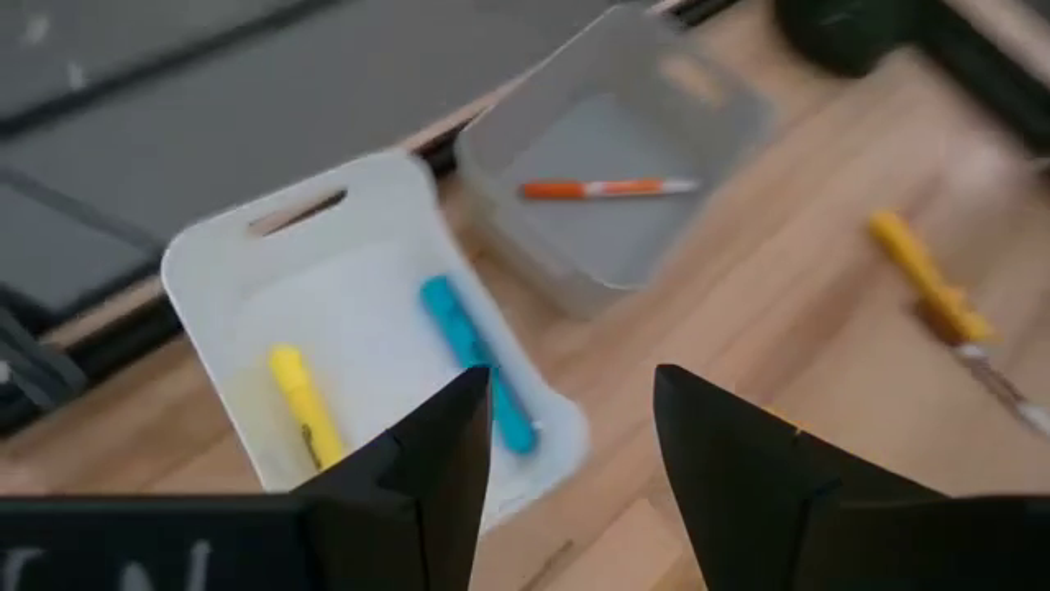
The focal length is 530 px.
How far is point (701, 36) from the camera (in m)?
0.488
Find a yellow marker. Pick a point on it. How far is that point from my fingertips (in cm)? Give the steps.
Where the fingertips would meet: pixel (578, 393), depth ≈ 11.0 cm
Yellow marker: pixel (945, 297), depth ≈ 41.6 cm
Forward = object depth − fingertip depth = 41.6 − 11.0 = 30.6 cm
Right of the fingertips ≈ 31.9 cm
Down from the fingertips ≈ -2.1 cm
Straight-line distance = √(forward² + right² + down²) = √(30.6² + 31.9² + (-2.1)²) = 44.3 cm
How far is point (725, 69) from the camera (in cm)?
36.4
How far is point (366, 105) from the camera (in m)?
1.377
